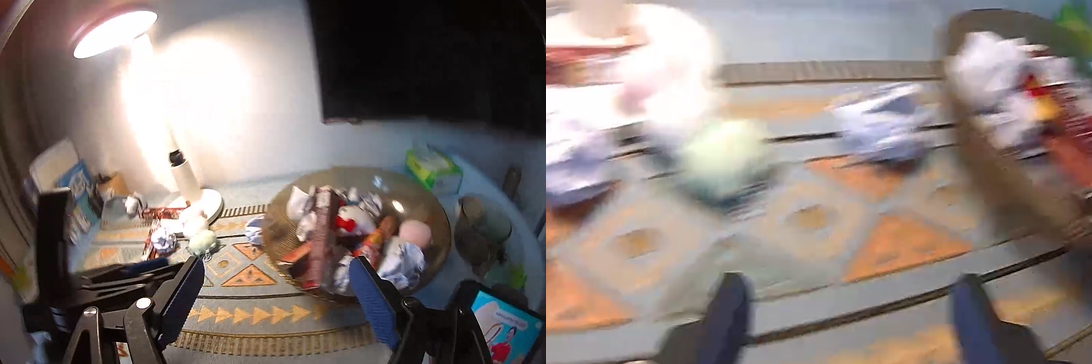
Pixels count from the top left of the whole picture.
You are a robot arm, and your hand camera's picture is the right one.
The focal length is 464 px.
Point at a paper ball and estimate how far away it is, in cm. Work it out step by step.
Pixel: (886, 129)
Endpoints: (840, 137), (928, 119)
Apparent size = sqrt((928 - 840)^2 + (137 - 119)^2) = 90 px
True size: about 6.0 cm
Depth = focal length * true size / apparent size = 464 * 6.0 / 90 = 30.9 cm
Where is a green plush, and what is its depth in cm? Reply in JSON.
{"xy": [724, 159], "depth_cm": 24.6}
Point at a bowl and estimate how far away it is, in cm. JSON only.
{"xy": [1003, 182], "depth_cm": 25.4}
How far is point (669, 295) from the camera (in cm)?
20.9
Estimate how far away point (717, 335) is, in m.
0.087
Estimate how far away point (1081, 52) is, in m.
0.406
